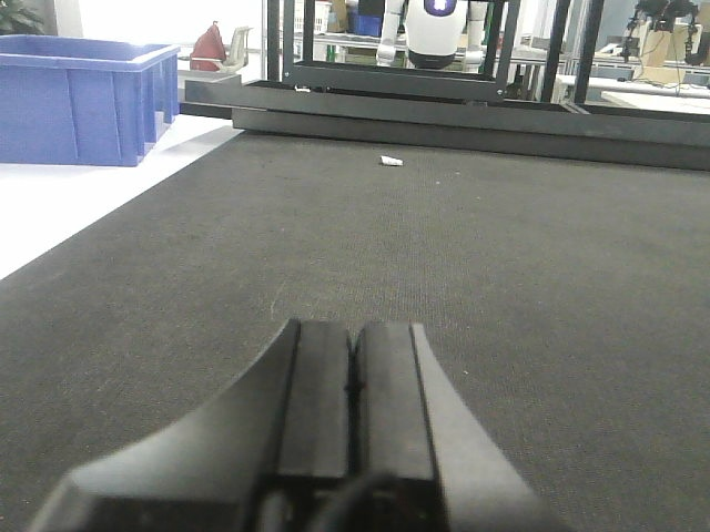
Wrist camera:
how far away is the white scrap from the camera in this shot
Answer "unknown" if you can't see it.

86.2 cm

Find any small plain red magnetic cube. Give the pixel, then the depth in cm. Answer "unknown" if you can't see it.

unknown

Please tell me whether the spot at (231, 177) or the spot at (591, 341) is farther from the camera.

the spot at (231, 177)

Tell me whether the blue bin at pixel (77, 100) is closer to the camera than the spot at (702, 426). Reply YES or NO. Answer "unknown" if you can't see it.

NO

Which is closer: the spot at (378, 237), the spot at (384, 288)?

the spot at (384, 288)

